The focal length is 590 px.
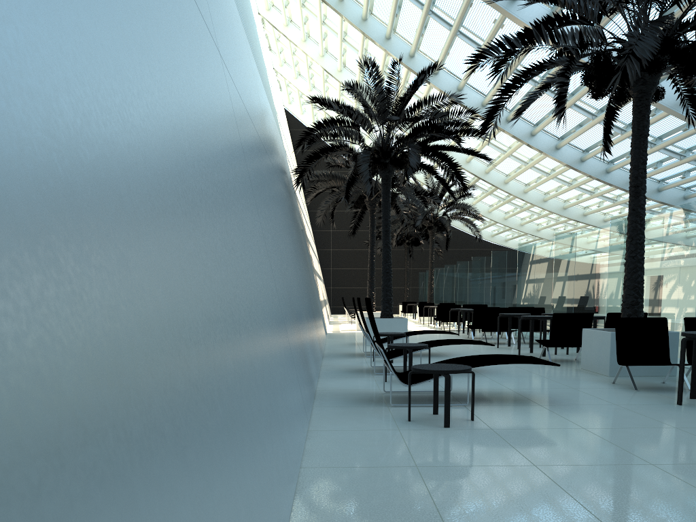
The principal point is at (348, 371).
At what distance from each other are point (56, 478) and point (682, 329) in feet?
34.9

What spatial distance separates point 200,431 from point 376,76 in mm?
12925

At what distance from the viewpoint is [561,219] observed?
94.6 feet

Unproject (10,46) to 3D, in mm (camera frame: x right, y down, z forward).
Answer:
(-636, -612, 1116)

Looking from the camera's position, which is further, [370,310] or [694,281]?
[694,281]

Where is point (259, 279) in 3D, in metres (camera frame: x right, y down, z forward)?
(-0.63, -0.66, 4.21)

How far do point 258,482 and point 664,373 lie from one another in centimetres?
789

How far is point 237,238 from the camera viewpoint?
3.55m

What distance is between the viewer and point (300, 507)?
3.30m

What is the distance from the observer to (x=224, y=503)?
1.90 metres

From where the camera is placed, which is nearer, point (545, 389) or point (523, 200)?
point (545, 389)

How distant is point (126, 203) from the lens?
1.60 metres

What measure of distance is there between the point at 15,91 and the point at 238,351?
5.57ft

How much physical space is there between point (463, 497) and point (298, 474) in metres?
1.11

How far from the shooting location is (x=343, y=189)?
59.4 ft

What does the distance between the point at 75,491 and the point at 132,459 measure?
0.87 feet

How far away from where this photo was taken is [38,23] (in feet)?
4.18

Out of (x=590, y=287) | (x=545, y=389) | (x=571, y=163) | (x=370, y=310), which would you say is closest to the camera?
(x=370, y=310)

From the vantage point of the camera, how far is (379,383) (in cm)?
805

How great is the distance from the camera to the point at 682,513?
10.5 feet

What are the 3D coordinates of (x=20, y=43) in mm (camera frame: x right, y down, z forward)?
(-643, -642, 1161)

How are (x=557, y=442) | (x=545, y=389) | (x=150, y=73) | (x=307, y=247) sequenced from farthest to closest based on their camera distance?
1. (x=307, y=247)
2. (x=545, y=389)
3. (x=557, y=442)
4. (x=150, y=73)
